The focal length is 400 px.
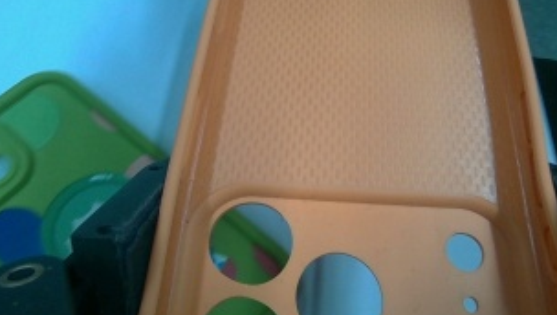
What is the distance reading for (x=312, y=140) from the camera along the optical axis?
0.089 metres

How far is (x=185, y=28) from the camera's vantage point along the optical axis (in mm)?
214

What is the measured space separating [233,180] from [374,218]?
0.100 ft

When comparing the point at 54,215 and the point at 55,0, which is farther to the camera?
the point at 55,0

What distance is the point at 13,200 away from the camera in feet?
0.536

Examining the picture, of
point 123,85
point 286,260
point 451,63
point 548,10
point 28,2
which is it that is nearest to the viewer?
point 451,63

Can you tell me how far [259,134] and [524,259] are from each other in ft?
0.196

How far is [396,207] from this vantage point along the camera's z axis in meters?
0.081

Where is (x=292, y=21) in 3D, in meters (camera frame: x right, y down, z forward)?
(0.004, -0.036, 0.104)

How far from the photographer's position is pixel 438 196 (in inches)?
3.20

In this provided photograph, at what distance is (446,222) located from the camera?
0.258 feet

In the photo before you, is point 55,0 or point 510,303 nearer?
point 510,303

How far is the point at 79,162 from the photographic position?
0.559 ft

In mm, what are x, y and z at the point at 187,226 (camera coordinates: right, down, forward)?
(-18, 14, 81)

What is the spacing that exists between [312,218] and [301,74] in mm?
37

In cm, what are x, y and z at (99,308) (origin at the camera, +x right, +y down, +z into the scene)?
(-2.9, 2.5, 6.8)

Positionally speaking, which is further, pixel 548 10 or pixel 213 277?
pixel 548 10

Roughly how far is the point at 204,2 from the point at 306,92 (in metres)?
0.153

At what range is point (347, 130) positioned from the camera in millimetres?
89

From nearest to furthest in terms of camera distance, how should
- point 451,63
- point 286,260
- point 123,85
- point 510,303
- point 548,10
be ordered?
point 510,303 → point 451,63 → point 286,260 → point 123,85 → point 548,10

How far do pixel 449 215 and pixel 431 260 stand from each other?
0.011 m

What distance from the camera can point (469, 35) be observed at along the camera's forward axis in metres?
0.099
